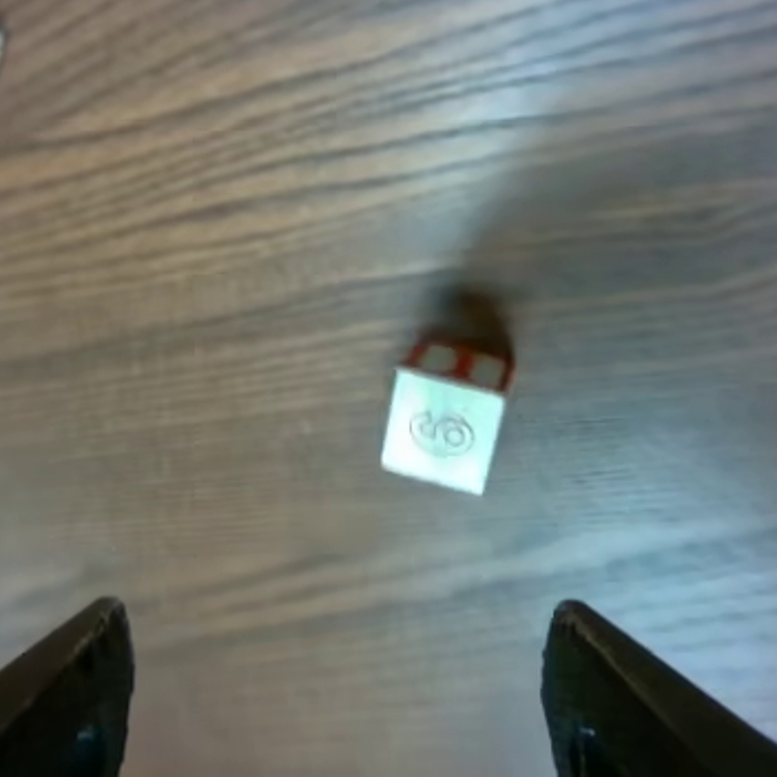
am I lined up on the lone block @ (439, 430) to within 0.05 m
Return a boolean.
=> True
